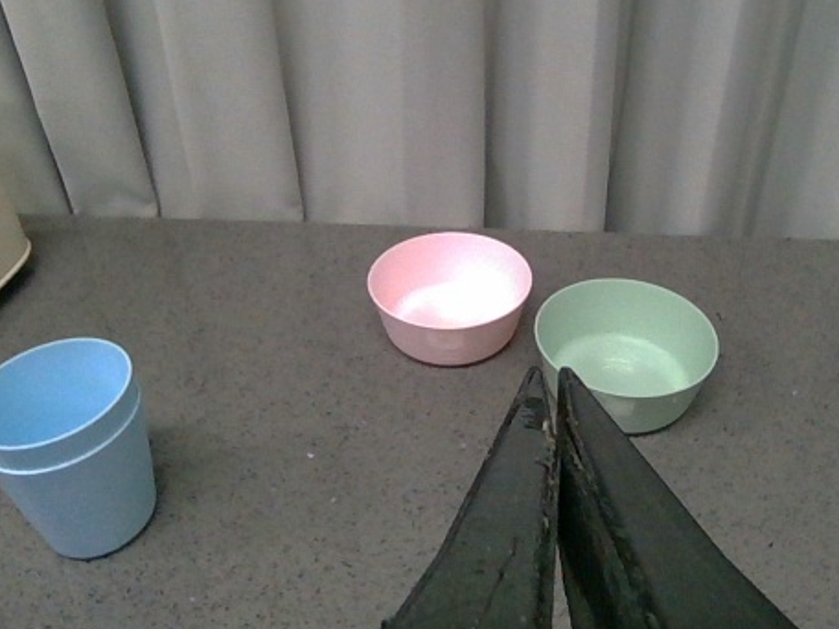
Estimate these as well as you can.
Input: How long is the cup at (x=74, y=488), as best you can tell?
A. 7.1 inches
B. 4.5 inches
Output: B
Input: What is the distance between the camera and the cup at (x=74, y=488)?
A. 13.8 inches
B. 20.0 inches
Output: A
